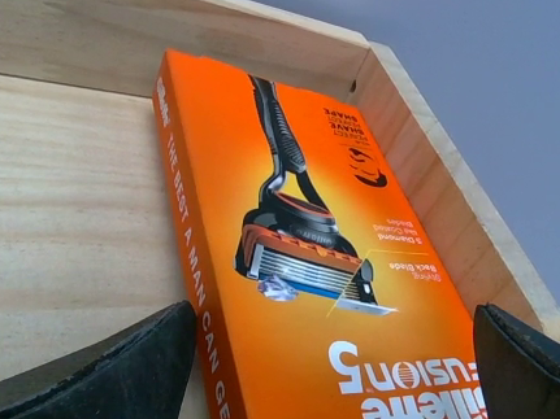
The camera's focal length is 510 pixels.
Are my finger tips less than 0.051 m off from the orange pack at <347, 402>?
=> Yes.
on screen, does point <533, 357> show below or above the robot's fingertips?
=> Below.
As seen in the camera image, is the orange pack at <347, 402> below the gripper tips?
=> Yes.
